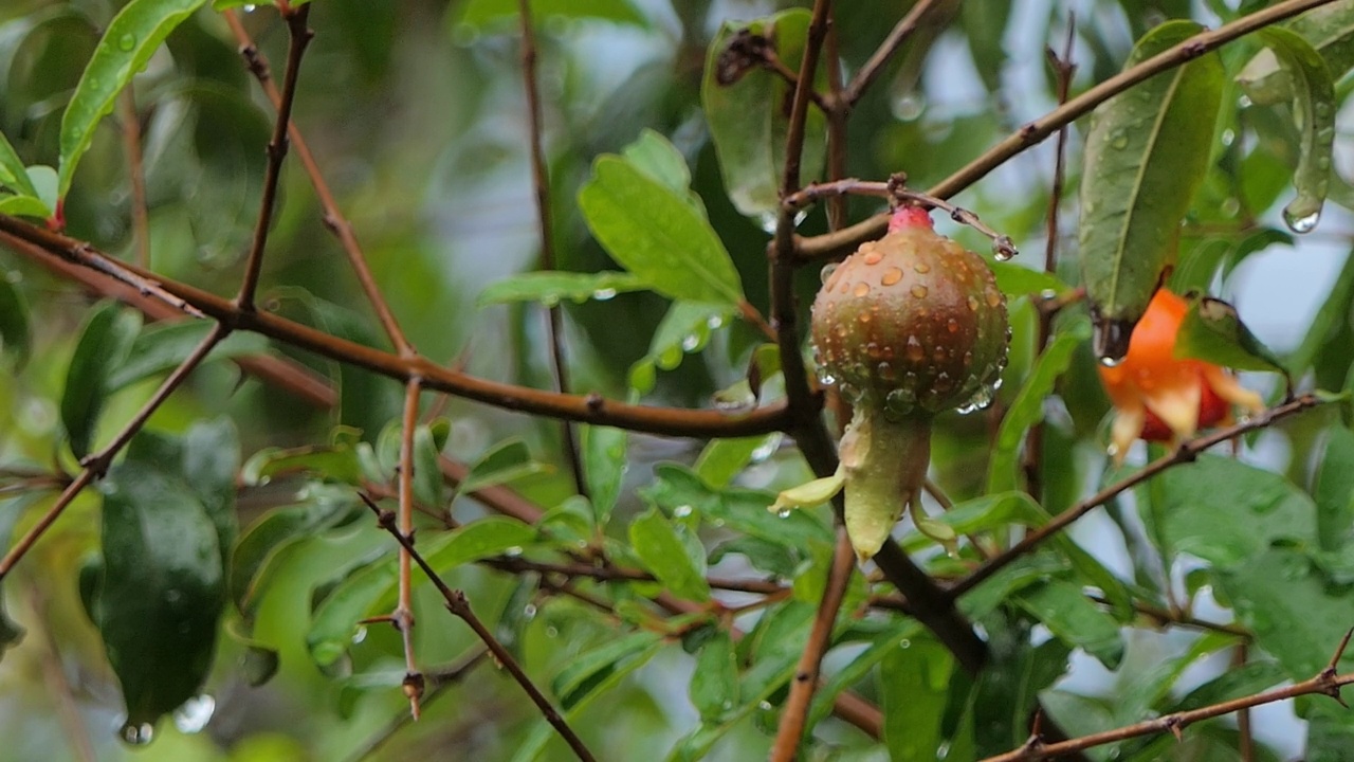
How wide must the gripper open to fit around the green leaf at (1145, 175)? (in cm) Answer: Width-wise, the green leaf at (1145, 175) comes in at 2.1 centimetres.
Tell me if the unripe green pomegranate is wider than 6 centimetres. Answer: No.
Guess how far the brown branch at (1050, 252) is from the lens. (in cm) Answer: The depth of the brown branch at (1050, 252) is 44.3 centimetres.
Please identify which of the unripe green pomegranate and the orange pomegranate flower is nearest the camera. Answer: Between the orange pomegranate flower and the unripe green pomegranate, the nearer to the camera turns out to be the unripe green pomegranate.
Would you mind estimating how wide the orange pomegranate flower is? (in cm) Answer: Edge to edge, the orange pomegranate flower spans 2.8 centimetres.
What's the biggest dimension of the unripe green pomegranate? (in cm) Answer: The estimated length of the unripe green pomegranate is 5.8 centimetres.
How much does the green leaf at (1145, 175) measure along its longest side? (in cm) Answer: The physical length of the green leaf at (1145, 175) comes to roughly 5.5 centimetres.
